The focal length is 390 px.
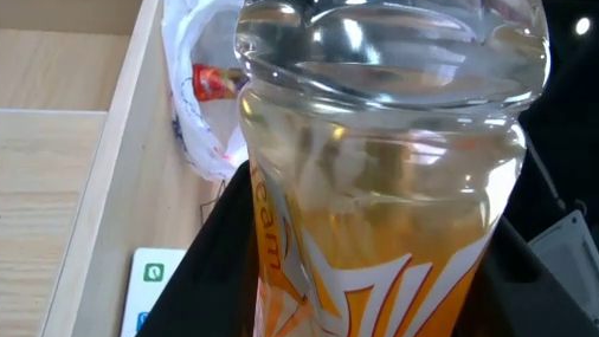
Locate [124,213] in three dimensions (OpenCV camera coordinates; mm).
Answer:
(-165, 43, 378)

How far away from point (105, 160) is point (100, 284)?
0.109m

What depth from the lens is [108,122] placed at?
0.383m

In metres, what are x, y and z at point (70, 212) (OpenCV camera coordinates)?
(-0.186, 0.036, 0.326)

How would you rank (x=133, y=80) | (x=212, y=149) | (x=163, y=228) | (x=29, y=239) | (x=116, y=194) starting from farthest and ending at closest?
(x=212, y=149) > (x=163, y=228) > (x=133, y=80) > (x=116, y=194) > (x=29, y=239)

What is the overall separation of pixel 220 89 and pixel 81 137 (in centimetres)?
33.7

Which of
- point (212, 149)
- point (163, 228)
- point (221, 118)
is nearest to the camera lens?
point (163, 228)

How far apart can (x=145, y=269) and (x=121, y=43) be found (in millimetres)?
997

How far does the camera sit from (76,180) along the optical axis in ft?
1.127

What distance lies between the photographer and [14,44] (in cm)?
117.4

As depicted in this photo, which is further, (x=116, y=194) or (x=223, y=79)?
(x=223, y=79)

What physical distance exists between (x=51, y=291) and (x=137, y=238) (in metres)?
0.126

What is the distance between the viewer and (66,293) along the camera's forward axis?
28.5cm

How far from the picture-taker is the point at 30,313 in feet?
0.909

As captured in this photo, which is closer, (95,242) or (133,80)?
(95,242)

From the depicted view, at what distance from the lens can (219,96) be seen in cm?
69.2

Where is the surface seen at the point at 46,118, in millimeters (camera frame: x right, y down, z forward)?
(-239, -47, 384)

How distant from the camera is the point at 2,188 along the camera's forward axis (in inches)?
13.23

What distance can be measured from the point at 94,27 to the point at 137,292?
40.94 inches

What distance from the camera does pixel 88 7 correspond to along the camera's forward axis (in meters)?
1.110

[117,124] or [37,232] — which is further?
[117,124]

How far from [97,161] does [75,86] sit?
2.753 ft

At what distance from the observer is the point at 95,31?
116.1cm
